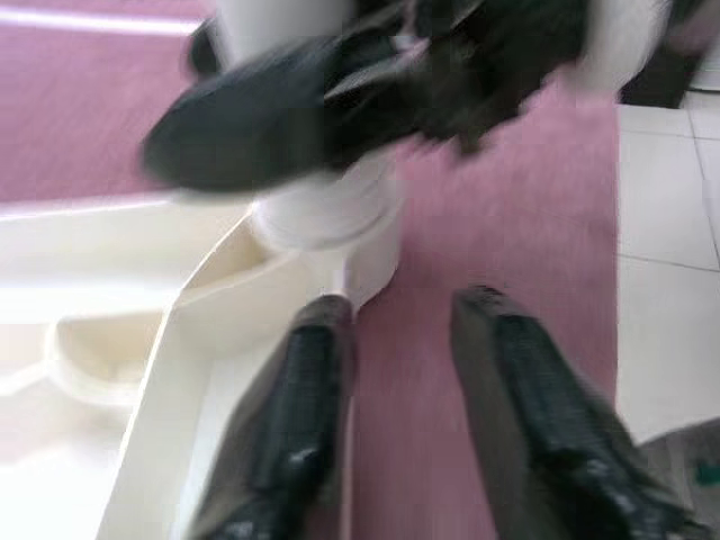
> Which is nearer to the camera, would you say: the point at (68, 485) or the point at (545, 253)? Reply in plain English.
Comparing the point at (68, 485) and the point at (545, 253), the smaller distance from the camera belongs to the point at (68, 485).
> What's the z-distance of the point at (169, 357) from the camera, in cm? Reply in plain English.
In camera coordinates, the point at (169, 357) has a depth of 15.1 centimetres.
> What's the range from the camera to the point at (266, 272), in cm? Reply in plain English.
The point at (266, 272) sits 16.2 centimetres from the camera.
> How far away from the viewer does the point at (63, 321) sit, in cm? Reply in plain English.
The distance between the lens and the point at (63, 321) is 15.8 centimetres.
> How far does the point at (324, 286) lie from the point of view of this shot, in cm? Reply in plain English.
The distance from the camera to the point at (324, 286) is 16.9 centimetres.
> Tell me if the point at (586, 201) is beyond 40 centimetres from the camera.
no
